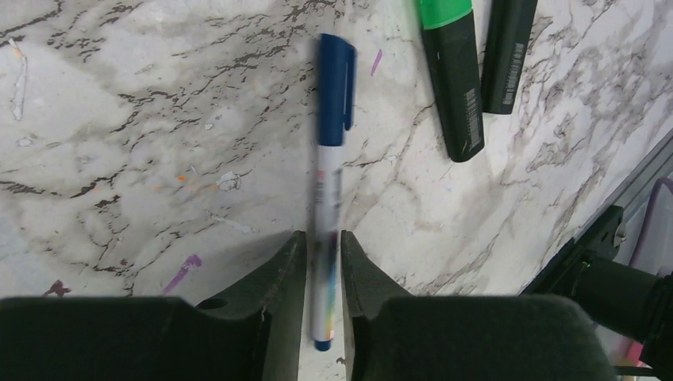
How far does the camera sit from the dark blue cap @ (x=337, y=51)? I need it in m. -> The depth is 0.130 metres.
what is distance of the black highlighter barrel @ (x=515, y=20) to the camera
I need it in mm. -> Estimated at 180 millimetres.
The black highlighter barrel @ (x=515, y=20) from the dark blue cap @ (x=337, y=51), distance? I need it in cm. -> Close to 11.2 centimetres.
